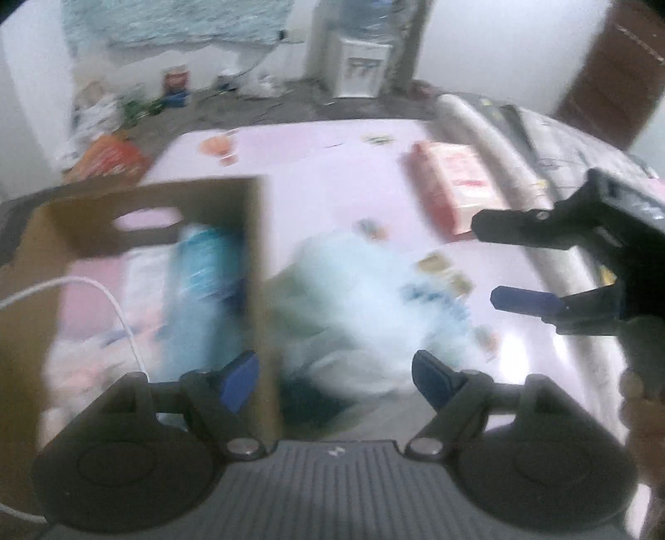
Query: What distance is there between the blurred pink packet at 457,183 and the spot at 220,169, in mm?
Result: 356 millimeters.
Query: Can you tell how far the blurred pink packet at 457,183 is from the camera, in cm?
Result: 41.8 centimeters.
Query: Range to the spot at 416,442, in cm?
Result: 6.2 centimeters.
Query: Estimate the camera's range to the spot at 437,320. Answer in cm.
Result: 27.0 centimeters.
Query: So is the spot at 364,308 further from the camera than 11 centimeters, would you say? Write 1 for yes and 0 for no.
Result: 1
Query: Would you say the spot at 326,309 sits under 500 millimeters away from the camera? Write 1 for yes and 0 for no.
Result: 1
